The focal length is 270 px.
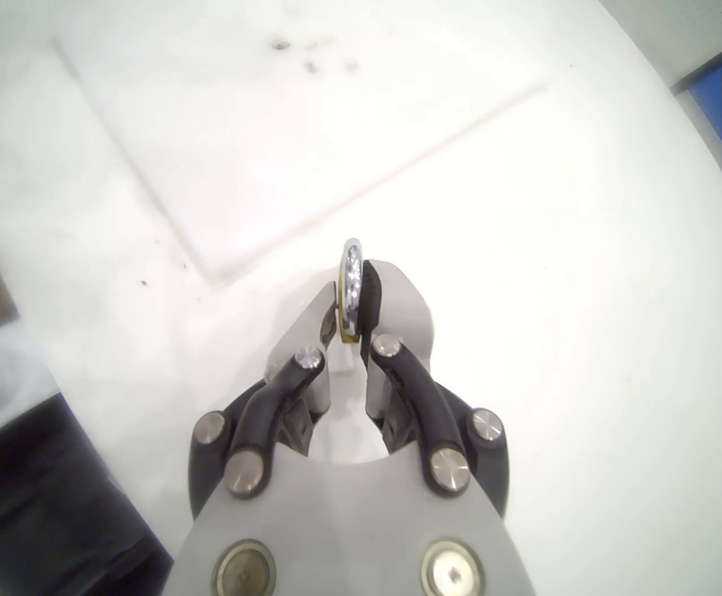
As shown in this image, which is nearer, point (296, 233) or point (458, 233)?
point (296, 233)

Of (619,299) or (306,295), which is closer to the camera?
(306,295)

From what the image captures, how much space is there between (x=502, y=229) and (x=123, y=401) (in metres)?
0.233

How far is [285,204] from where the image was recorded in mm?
152

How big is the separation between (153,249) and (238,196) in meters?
0.051

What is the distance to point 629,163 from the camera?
0.712ft

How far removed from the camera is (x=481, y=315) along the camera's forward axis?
0.166 metres

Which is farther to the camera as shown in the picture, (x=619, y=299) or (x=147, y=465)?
(x=619, y=299)

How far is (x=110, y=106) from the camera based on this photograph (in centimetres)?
14.0

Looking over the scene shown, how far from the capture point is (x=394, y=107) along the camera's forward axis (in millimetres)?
176

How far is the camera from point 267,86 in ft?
0.523

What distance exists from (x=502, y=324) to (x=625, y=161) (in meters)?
0.202

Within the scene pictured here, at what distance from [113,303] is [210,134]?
0.338 feet

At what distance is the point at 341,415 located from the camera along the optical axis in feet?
0.463

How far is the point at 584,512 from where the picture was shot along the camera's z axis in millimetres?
160

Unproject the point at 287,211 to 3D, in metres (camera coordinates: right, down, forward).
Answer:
(-0.038, -0.043, 0.151)

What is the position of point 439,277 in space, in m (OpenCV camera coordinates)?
(0.052, -0.006, 0.164)
